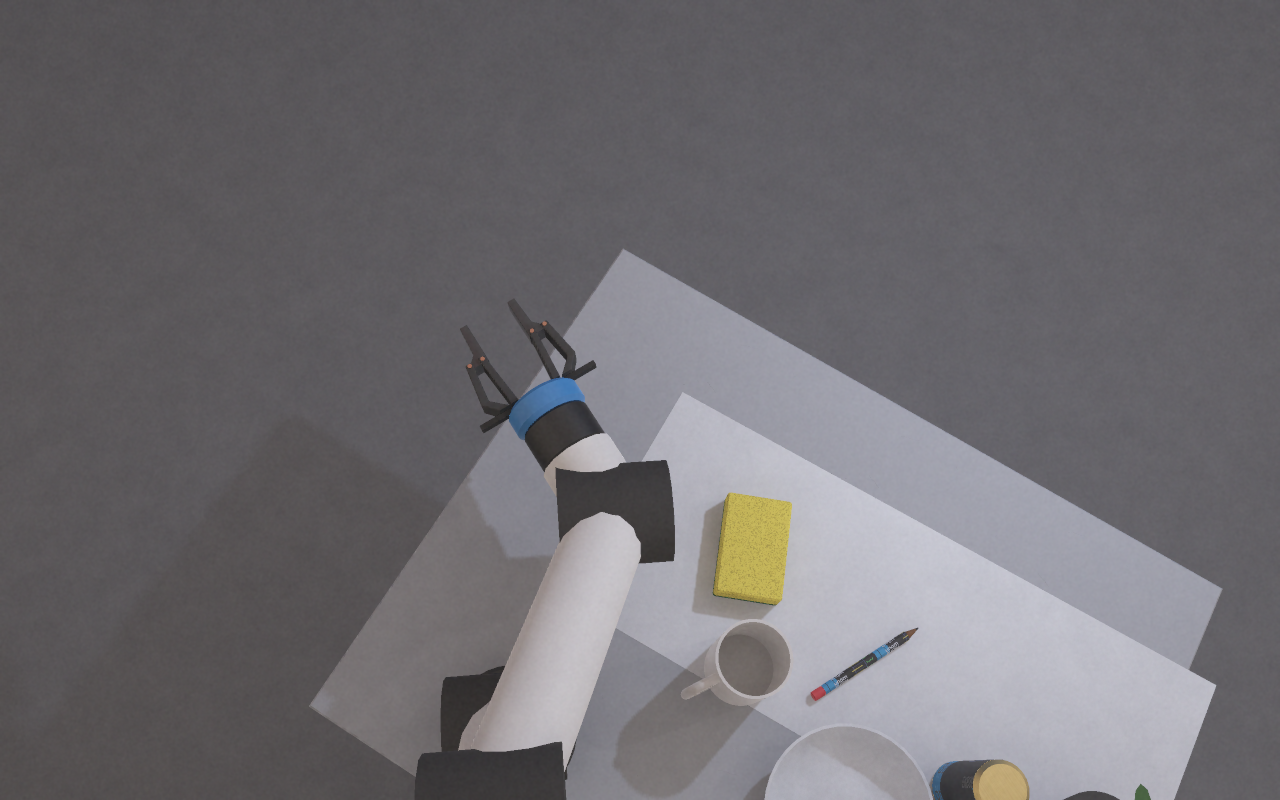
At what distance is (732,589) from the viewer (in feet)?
3.797

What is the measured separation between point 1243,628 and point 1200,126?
100.5 centimetres

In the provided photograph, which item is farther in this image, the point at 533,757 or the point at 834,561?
the point at 834,561

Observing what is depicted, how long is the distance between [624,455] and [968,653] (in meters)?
0.431

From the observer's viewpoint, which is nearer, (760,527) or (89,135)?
(760,527)

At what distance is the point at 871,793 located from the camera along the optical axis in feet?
3.684

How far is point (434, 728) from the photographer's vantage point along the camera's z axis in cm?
112.7

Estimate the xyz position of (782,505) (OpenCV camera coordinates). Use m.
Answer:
(0.155, 0.115, 1.190)

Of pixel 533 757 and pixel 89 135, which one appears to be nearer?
pixel 533 757

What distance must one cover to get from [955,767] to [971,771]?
0.057 meters

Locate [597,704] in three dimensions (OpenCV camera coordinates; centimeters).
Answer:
(-4.4, 31.8, 114.3)

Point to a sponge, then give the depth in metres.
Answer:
(752, 549), 1.172 metres

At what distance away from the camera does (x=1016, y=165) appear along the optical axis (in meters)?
2.155

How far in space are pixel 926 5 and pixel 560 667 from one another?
72.74 inches

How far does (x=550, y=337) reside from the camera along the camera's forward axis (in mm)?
1127

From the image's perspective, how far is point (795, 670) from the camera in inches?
45.82

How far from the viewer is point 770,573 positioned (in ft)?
3.821

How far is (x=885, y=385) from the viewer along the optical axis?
1989 millimetres
